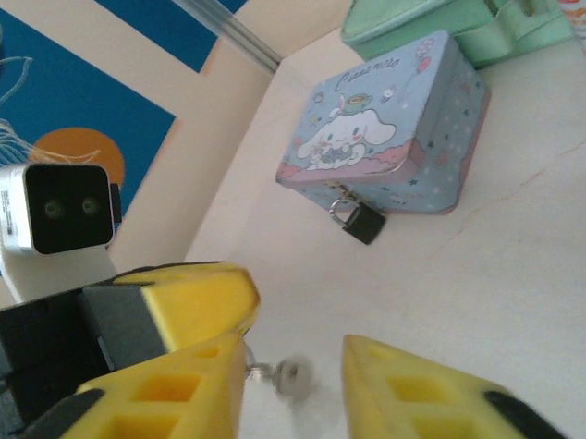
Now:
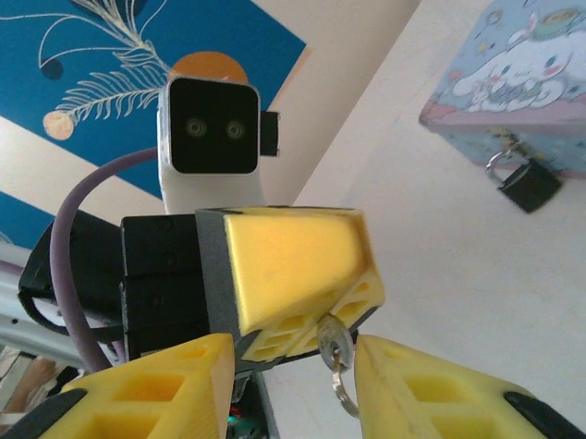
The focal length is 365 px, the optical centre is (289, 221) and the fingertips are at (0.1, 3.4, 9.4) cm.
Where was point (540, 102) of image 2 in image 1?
[353, 160]
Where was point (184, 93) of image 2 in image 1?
[38, 179]
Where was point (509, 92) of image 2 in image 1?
[334, 154]
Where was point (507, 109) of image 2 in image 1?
[334, 167]
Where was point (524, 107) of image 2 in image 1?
[344, 165]
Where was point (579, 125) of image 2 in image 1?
[379, 175]
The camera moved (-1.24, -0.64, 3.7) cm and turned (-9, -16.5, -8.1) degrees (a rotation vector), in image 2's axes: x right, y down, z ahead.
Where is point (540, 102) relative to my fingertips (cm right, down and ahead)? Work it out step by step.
Same point in image 1: (353, 160)
Lens distortion: too large to triangulate
Depth by eye ≈ 22.2 cm
Right of the camera ≈ 15.5 cm
Down from the camera ≈ -7.4 cm
Offset = (right, down, depth) - fingertips = (15.5, -7.4, 22.2) - (0.1, 3.4, 9.4) = (15.4, -10.8, 12.8) cm
Between the fingers? no
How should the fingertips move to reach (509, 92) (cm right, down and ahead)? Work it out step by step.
Same point in image 1: (334, 154)
Lens distortion: too large to triangulate
Depth by eye ≈ 24.8 cm
Right of the camera ≈ 15.2 cm
Down from the camera ≈ -8.9 cm
Offset = (right, down, depth) - fingertips = (15.2, -8.9, 24.8) - (0.1, 3.4, 9.4) = (15.1, -12.3, 15.4) cm
Between the fingers? no
